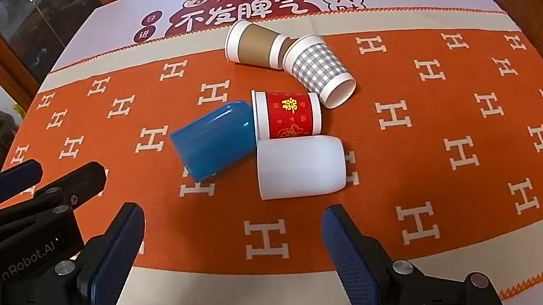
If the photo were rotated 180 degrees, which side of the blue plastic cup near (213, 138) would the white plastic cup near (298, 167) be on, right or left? Left
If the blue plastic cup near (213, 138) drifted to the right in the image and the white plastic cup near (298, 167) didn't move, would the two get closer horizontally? Yes
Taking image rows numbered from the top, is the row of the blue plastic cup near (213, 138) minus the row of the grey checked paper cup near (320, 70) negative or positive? Positive
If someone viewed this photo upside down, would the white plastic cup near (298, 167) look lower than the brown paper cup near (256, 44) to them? No
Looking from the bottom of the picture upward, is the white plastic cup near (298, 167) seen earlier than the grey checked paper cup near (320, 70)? Yes
